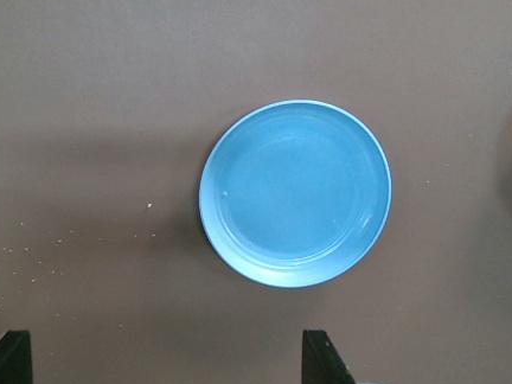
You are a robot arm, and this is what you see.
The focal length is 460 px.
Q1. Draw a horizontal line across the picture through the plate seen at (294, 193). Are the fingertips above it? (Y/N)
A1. N

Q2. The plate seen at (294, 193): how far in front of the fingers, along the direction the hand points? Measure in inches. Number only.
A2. 12.8

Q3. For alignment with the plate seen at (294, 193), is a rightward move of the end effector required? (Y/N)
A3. Y

